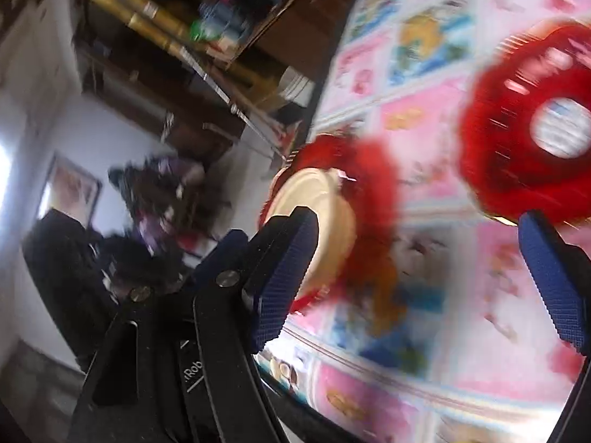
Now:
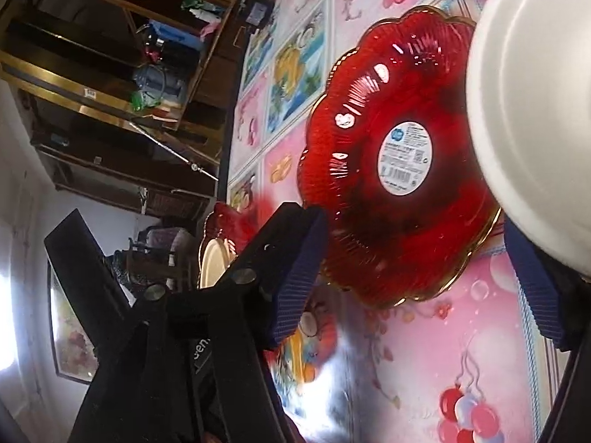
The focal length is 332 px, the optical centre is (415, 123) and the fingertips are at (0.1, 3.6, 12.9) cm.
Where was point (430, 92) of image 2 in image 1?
out of view
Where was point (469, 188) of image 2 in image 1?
out of view
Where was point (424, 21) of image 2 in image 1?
out of view
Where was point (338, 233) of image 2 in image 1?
[493, 173]
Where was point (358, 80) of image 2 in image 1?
[530, 60]
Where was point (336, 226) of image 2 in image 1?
[492, 168]
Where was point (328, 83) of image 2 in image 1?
[493, 55]
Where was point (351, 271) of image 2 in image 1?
[501, 203]
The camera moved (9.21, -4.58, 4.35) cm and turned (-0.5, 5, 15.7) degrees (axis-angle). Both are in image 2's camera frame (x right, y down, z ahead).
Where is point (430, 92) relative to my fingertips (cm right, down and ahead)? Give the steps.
Match in image 1: out of view, so can't triangulate
Estimated depth ≈ 18.8 cm
Right of the camera = (x - centre x) × depth / focal length = (430 - 415) × 18.8 / 332 = 0.8 cm
Down from the camera = (y - centre y) × depth / focal length = (92 - 123) × 18.8 / 332 = -1.8 cm
From the fingertips = (right, down, depth) - fingertips = (0.8, -1.8, 18.8) - (0.1, 3.6, 12.9) = (0.7, -5.4, 5.9) cm
If I closed now, would that point be between the fingertips? no
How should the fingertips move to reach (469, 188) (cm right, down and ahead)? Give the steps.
Match in image 1: out of view, so can't triangulate
Estimated depth ≈ 15.7 cm
Right of the camera = (x - centre x) × depth / focal length = (469 - 415) × 15.7 / 332 = 2.6 cm
Down from the camera = (y - centre y) × depth / focal length = (188 - 123) × 15.7 / 332 = 3.1 cm
From the fingertips = (right, down, depth) - fingertips = (2.6, 3.1, 15.7) - (0.1, 3.6, 12.9) = (2.5, -0.5, 2.8) cm
If I closed now, would that point be between the fingertips? no
